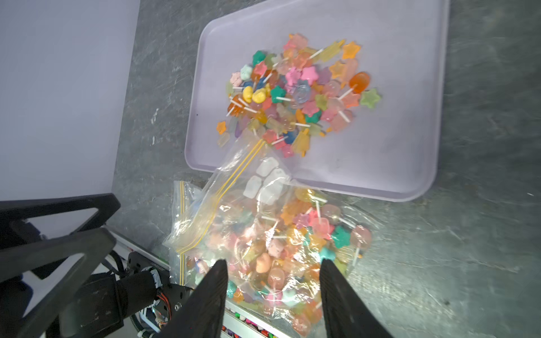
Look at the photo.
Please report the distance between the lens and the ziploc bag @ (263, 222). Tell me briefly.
Maybe 27.1 cm.
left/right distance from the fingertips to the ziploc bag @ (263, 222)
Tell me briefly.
1.2 cm to the left or so.
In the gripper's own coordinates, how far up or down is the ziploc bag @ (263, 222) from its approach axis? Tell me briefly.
It's 10.1 cm down in the gripper's frame.
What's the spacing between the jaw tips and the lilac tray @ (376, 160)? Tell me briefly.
The gap is 19.0 cm.
